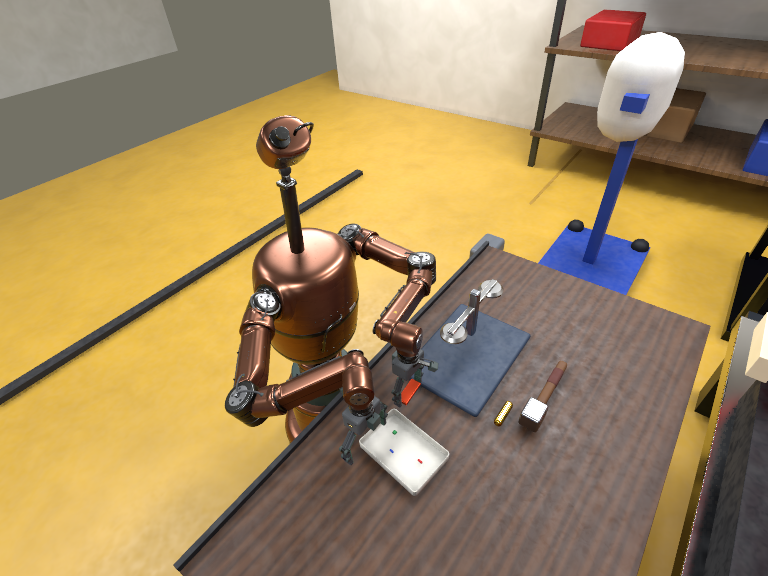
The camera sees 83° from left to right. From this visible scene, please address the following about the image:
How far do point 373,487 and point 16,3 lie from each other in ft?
32.633

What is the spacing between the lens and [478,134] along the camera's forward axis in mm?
5408

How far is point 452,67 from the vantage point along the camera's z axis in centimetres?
560.7

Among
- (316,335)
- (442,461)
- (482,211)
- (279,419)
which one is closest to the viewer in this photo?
(442,461)

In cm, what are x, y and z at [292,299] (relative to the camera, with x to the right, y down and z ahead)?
(-31.8, 4.0, 151.2)

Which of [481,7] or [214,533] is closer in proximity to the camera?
[214,533]

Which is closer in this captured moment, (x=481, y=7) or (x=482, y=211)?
(x=482, y=211)

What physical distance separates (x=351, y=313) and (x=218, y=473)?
4.287 feet

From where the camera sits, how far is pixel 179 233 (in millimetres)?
4076

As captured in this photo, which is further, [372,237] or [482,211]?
[482,211]

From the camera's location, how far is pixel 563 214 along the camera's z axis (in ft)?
13.099

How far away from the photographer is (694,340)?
1.791m

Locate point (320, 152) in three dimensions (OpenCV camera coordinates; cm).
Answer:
(-76.5, -163.2, 524.7)

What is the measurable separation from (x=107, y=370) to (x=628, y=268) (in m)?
3.771

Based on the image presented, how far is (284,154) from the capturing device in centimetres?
124.3

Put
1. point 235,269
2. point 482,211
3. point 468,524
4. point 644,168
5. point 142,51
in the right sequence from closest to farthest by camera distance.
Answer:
1. point 468,524
2. point 235,269
3. point 482,211
4. point 644,168
5. point 142,51

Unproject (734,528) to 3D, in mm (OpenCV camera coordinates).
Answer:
(987, 677, 1227)

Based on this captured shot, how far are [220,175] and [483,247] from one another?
370.0 cm

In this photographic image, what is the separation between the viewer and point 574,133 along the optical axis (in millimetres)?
4355

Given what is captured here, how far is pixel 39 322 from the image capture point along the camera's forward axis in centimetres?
326.5

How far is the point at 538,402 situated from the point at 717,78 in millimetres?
4330

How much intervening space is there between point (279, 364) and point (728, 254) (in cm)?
355.2

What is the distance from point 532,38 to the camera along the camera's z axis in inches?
190.87
